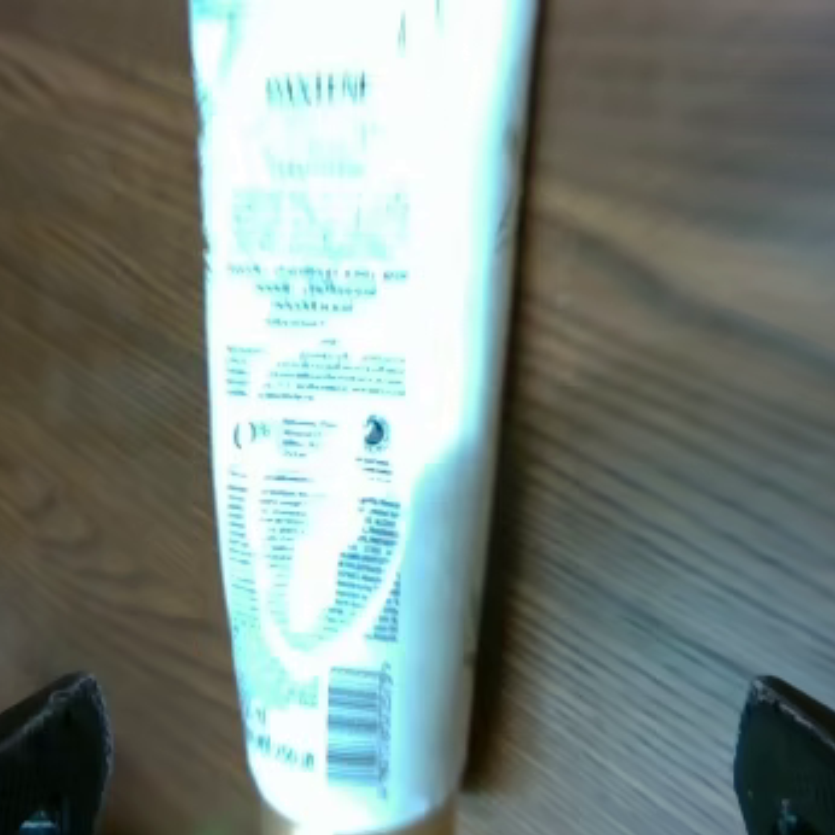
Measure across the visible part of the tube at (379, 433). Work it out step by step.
True size ≈ 5.8 cm
Opposite edges: (213, 433), (495, 433)
Size in pixels = 495 - 213 = 282 px
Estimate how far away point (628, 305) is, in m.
0.145
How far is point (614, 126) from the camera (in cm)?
13.8
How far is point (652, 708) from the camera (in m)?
0.163
